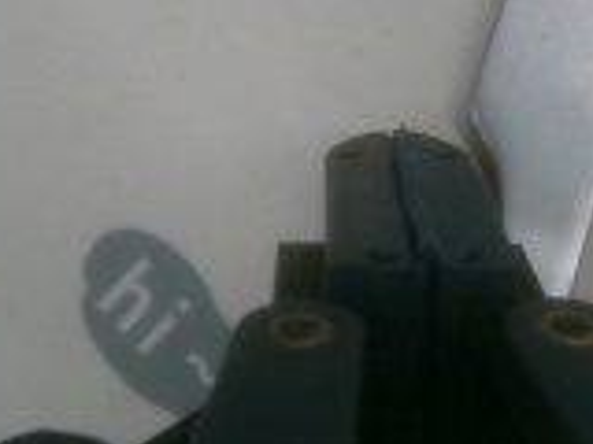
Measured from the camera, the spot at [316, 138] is 5 in away.
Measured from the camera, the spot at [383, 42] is 5 in away.
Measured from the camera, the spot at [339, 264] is 3 in away.
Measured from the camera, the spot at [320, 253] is 3 in away.
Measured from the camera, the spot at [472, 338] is 3 in away.
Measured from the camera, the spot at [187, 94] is 5 in away.
